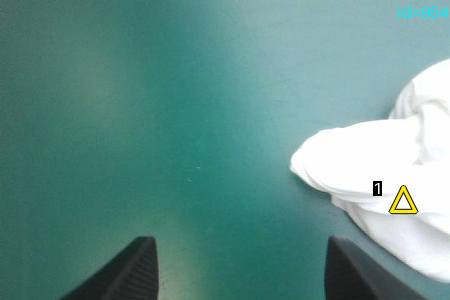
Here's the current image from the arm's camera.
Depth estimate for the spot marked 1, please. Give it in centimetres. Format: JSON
{"value_cm": 27.1}
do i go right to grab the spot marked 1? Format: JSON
{"value": true}
